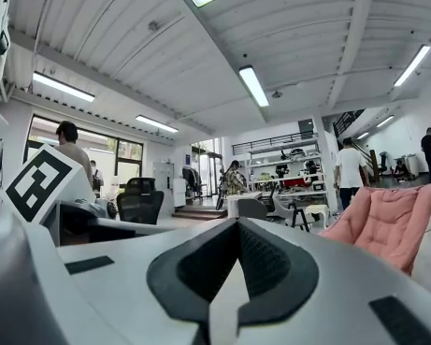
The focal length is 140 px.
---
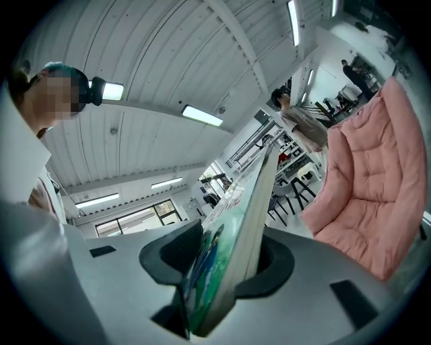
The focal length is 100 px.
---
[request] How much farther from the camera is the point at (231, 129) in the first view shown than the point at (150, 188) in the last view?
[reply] 2.6 ft.
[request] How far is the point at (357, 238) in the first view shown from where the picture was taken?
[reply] ~2.1 ft.
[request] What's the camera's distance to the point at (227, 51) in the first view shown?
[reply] ~4.9 ft.
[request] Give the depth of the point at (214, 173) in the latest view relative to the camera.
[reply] ~15.1 ft.
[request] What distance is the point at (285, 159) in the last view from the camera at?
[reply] ~8.9 ft.
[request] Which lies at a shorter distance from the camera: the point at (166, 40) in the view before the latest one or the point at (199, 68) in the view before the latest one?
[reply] The point at (166, 40) in the view before the latest one.
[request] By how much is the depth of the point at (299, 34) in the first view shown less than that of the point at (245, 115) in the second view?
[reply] 7.0 ft.
